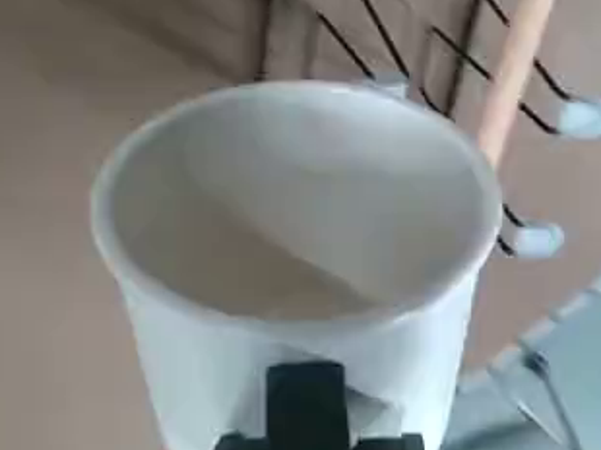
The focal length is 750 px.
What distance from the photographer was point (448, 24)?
46.0cm

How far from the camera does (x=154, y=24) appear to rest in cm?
43.1

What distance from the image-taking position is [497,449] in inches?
58.59

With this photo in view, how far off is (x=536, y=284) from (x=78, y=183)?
0.377 m

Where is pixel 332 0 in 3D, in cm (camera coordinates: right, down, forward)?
(1.9, -13.1, 44.1)

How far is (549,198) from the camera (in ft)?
1.869

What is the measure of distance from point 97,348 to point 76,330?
2.4cm

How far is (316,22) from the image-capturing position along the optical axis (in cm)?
44.8

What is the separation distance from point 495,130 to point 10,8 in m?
0.268

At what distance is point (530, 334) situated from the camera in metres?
0.670

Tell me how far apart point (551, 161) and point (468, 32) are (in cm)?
14.0

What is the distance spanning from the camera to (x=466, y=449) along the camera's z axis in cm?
148.8

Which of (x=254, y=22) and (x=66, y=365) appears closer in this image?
(x=254, y=22)

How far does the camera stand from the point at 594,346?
1998 millimetres

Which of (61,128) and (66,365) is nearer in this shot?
(61,128)

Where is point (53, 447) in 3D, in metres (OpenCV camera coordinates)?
(-0.204, 0.185, 0.639)

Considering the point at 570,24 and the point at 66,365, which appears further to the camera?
the point at 66,365
